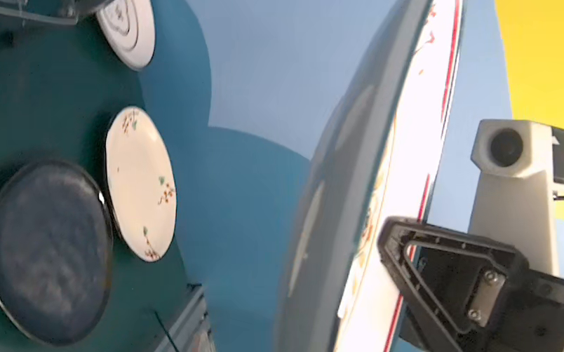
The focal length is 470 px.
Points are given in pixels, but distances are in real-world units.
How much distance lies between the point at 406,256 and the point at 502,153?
10.8 cm

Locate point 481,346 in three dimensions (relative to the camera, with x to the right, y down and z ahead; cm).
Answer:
(9.5, 7.8, 27.8)

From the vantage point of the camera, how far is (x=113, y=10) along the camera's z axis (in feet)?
1.982

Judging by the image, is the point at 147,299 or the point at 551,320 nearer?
the point at 551,320

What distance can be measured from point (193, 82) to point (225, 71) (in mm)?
56

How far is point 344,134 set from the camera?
0.442 feet

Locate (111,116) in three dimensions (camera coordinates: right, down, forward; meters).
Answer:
(-0.220, -0.069, 0.573)

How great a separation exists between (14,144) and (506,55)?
627 millimetres

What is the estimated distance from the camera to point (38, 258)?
1.308 ft

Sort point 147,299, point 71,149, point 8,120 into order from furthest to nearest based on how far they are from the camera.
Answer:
point 147,299, point 71,149, point 8,120

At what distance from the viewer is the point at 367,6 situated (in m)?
0.702

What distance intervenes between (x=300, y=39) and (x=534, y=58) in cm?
29.9

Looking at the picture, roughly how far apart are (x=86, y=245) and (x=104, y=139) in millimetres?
130

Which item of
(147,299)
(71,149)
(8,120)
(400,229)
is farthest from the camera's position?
(147,299)

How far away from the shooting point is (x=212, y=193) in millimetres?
786

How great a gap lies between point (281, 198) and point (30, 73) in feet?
1.466

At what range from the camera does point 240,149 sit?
766mm

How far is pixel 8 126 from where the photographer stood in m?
0.384

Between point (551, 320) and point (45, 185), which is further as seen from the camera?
point (45, 185)

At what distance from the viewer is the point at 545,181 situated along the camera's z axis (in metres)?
0.311

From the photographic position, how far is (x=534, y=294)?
284mm

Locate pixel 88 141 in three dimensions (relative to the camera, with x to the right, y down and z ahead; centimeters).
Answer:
(-22.6, -3.5, 51.4)
